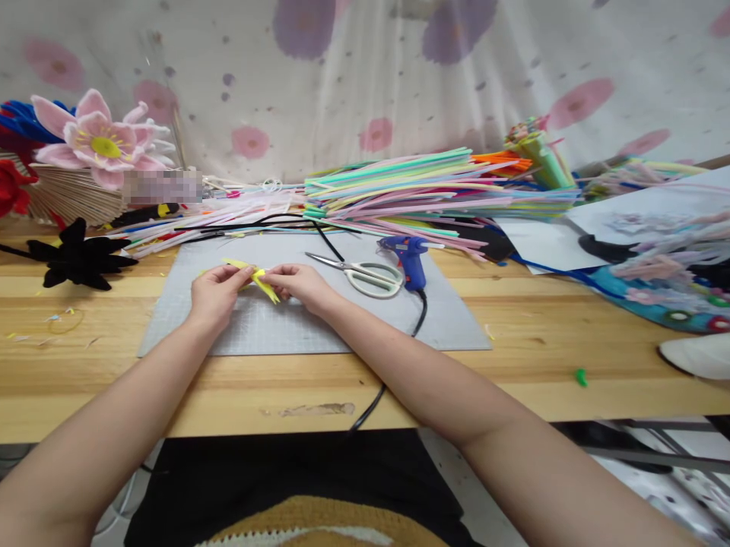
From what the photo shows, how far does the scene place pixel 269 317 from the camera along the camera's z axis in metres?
0.31

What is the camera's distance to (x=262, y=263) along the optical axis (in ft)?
1.22

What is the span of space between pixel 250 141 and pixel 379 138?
0.872 ft

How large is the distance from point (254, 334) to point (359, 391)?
0.15 m

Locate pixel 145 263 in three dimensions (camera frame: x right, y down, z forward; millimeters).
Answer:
(-352, -23, 306)

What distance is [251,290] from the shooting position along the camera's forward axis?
32.8 centimetres

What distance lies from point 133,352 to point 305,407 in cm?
22.3

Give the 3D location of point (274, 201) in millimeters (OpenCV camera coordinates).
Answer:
(-192, -206, 487)

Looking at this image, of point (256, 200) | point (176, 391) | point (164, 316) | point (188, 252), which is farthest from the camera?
point (256, 200)

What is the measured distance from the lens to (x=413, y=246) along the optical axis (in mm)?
384

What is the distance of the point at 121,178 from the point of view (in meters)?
0.23

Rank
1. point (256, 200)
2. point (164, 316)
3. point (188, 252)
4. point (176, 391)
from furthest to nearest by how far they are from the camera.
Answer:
point (256, 200) > point (188, 252) > point (164, 316) > point (176, 391)

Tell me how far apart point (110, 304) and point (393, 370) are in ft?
1.25

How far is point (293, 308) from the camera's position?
1.086 ft

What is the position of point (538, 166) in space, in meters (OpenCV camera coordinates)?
(0.321, -0.283, 0.620)

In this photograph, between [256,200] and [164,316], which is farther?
[256,200]

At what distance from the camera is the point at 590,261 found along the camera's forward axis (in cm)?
58.5

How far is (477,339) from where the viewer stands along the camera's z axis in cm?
39.8

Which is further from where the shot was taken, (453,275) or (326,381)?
(453,275)

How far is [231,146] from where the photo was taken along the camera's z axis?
1.430 feet

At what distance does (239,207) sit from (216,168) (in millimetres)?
152

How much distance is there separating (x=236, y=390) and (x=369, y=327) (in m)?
0.17

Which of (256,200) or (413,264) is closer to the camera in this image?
(413,264)
